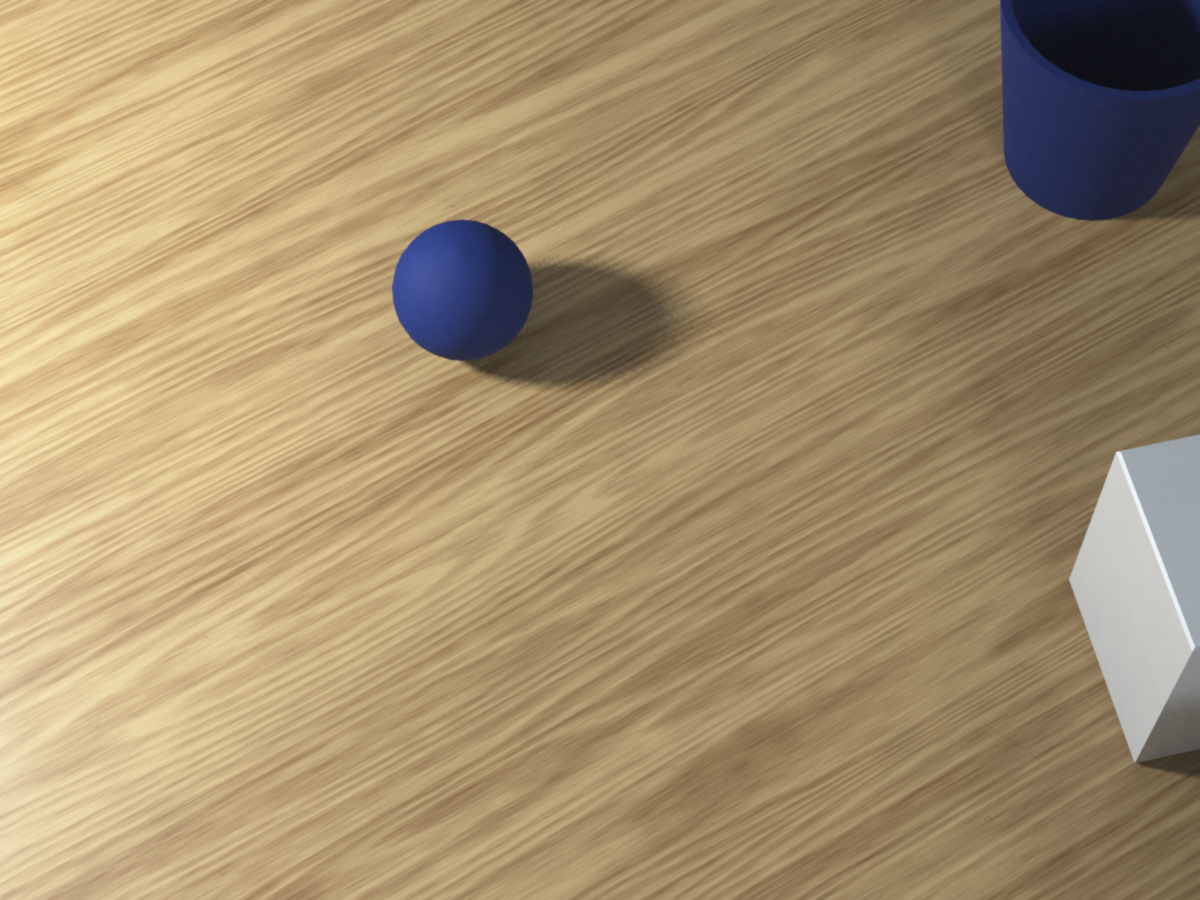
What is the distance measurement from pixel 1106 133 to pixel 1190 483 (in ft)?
0.429

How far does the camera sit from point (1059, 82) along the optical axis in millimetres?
639

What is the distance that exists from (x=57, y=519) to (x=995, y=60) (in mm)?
339

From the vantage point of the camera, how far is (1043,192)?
27.56 inches

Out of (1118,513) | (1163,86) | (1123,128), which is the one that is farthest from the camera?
(1163,86)

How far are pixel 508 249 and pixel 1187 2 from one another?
0.223m

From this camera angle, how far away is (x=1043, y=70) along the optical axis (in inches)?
25.22

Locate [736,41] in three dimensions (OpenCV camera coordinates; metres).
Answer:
(0.046, -0.137, 0.744)

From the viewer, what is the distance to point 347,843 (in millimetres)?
613

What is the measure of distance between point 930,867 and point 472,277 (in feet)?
0.702

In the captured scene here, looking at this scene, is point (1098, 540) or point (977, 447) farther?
point (977, 447)

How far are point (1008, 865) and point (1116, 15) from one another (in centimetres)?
27.3

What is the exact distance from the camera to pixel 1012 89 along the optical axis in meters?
0.670

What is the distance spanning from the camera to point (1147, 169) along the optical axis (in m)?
0.677

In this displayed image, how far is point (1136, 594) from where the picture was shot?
0.584m

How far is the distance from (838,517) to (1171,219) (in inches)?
6.02

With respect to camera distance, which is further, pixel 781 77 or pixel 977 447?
pixel 781 77

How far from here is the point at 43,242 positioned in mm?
712

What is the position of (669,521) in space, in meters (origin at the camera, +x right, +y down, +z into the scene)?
(0.021, 0.021, 0.658)

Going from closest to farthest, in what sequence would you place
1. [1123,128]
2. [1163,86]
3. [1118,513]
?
[1118,513], [1123,128], [1163,86]

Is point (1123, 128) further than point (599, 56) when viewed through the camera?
No

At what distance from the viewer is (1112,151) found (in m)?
0.663

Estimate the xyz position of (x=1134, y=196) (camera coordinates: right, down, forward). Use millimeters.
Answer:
(167, -79, 694)
